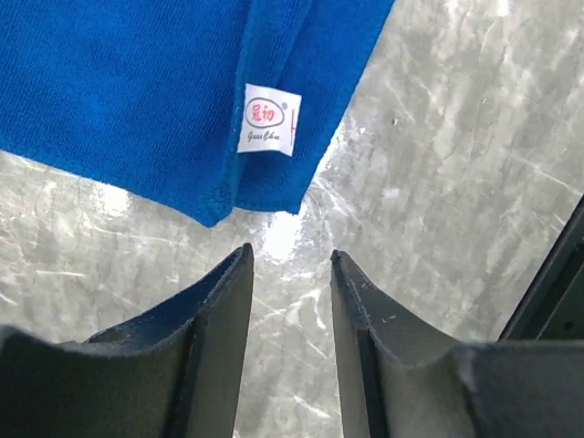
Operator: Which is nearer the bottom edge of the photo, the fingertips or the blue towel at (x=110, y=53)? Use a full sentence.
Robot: The fingertips are nearer the bottom of the photo than the blue towel at (x=110, y=53).
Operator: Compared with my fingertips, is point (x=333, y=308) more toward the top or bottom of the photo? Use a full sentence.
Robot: Point (x=333, y=308) is closer to the bottom edge than the fingertips.
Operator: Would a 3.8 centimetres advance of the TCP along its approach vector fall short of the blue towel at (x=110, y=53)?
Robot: Yes.
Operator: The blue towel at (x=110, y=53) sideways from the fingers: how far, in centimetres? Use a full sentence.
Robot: The left-right offset of the blue towel at (x=110, y=53) with respect to the end effector is 7.2 centimetres left.
